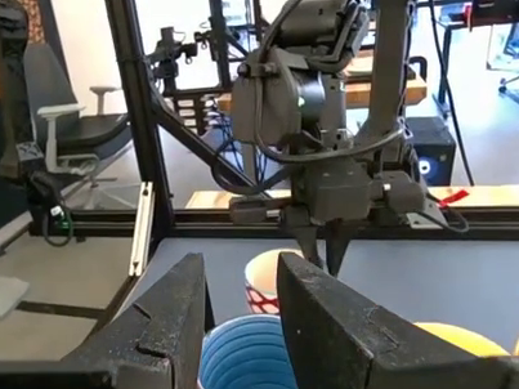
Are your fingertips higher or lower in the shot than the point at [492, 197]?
lower
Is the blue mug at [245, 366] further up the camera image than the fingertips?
no
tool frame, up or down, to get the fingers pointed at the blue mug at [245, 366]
down
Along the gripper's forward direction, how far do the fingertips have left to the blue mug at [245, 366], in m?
0.147
